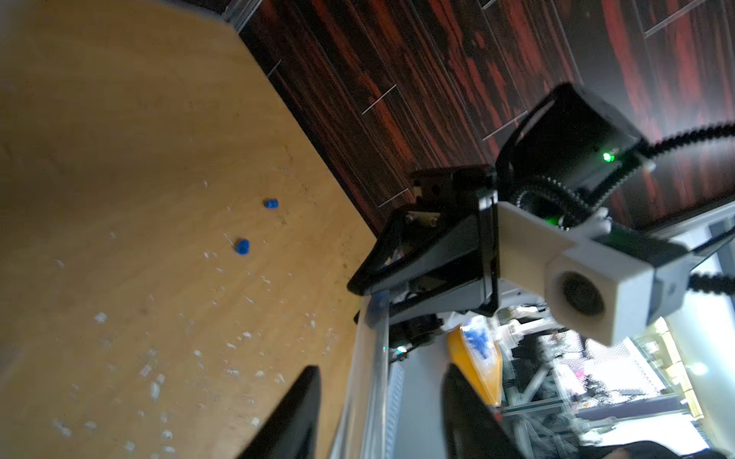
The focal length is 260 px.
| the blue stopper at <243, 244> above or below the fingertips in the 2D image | above |
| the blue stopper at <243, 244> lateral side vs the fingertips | left |
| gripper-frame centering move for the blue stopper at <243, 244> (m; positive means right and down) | (-0.201, 0.104) |
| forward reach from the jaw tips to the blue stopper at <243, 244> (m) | 0.278 |
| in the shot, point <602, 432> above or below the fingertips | below |
